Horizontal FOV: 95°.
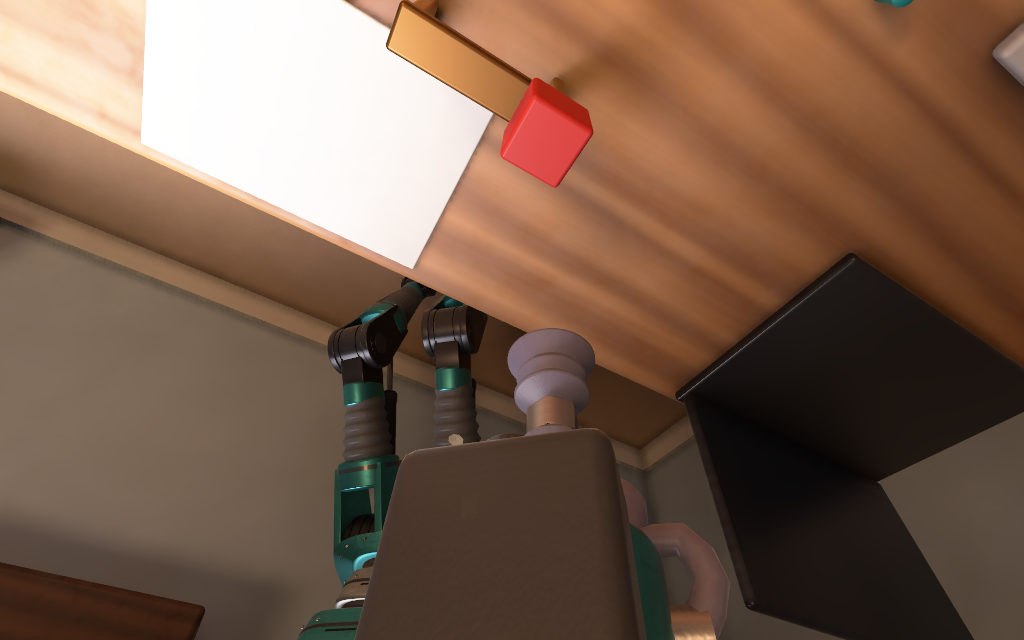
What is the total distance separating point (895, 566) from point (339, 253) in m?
1.306

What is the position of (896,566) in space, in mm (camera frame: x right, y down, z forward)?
(415, 266, 508)

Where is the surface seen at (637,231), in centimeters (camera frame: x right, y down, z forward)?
(11.2, -7.9, 42.0)

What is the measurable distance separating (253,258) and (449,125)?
1.217m

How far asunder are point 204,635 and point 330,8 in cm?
109.0

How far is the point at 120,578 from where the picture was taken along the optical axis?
34.76 inches

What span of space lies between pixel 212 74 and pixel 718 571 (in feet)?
1.422

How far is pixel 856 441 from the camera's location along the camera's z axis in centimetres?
57.7

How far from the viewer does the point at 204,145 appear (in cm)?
38.3

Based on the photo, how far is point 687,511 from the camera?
1557 mm

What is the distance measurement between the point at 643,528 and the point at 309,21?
0.376 m

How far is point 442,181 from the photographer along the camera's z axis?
39.3cm

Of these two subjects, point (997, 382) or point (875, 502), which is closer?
point (997, 382)

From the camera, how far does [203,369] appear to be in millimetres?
1224

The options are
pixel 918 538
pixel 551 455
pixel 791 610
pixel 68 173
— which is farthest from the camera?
pixel 68 173

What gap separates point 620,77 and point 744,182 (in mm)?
137

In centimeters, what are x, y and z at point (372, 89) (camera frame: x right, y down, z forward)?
(-10.4, -17.1, 34.9)

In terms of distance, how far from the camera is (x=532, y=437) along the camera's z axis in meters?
0.066

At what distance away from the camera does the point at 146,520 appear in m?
0.959

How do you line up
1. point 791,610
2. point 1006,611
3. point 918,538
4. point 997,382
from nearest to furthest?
point 791,610 < point 997,382 < point 1006,611 < point 918,538

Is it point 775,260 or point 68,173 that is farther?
point 68,173

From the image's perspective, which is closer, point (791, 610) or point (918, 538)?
point (791, 610)

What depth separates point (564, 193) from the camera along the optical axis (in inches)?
15.73
